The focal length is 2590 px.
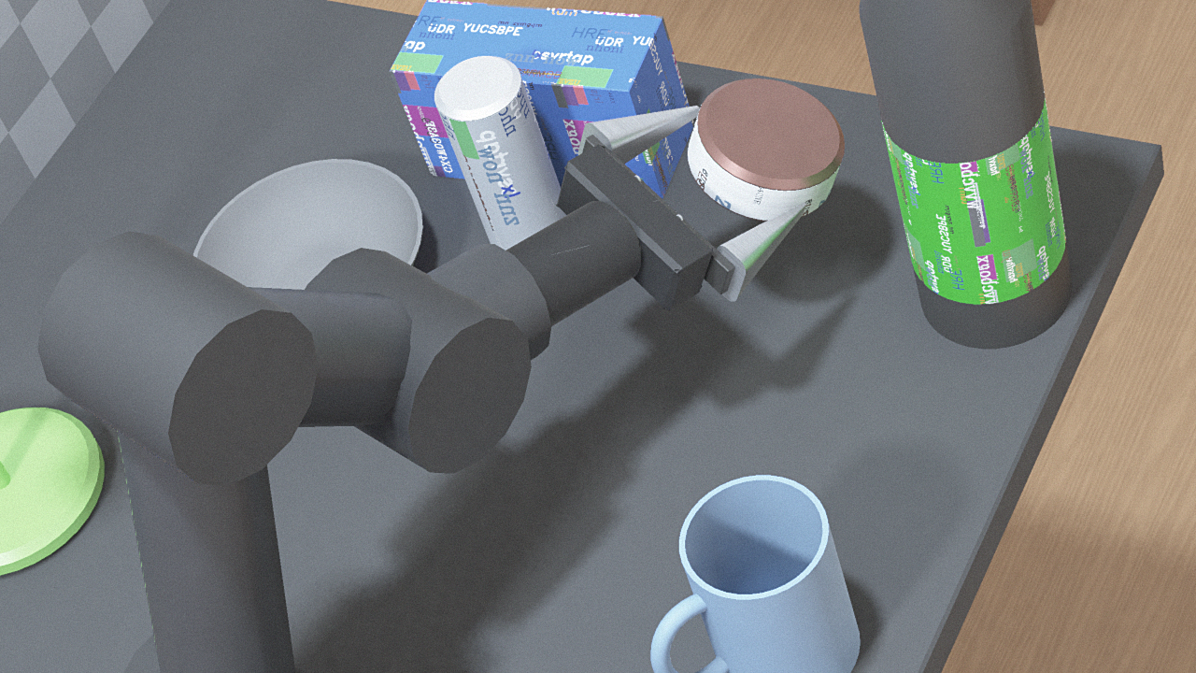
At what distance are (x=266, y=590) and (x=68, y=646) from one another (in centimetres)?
30.3

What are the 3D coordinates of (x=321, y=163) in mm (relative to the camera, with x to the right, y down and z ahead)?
(-176, -111, 1653)

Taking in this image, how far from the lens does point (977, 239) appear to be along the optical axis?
4.622 ft

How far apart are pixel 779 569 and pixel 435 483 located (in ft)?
0.760

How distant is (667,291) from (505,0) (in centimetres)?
182.5

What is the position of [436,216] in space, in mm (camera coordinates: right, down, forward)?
(-103, -77, 1654)

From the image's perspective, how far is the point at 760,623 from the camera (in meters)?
1.297

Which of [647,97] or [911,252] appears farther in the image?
[647,97]

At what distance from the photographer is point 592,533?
4.792ft

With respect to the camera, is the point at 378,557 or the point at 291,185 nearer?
the point at 378,557

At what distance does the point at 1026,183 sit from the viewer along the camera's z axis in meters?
1.389

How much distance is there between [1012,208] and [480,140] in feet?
1.059

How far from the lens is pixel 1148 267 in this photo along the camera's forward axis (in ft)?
8.725

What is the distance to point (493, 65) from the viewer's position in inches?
60.26

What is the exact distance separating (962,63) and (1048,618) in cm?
120.1

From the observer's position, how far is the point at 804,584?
1.286m

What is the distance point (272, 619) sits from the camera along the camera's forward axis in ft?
4.103

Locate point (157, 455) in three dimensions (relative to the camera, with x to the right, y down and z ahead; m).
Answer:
(-0.197, 0.053, 1.154)

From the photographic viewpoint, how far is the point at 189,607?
1.223 metres

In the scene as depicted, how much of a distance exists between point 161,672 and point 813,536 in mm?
341
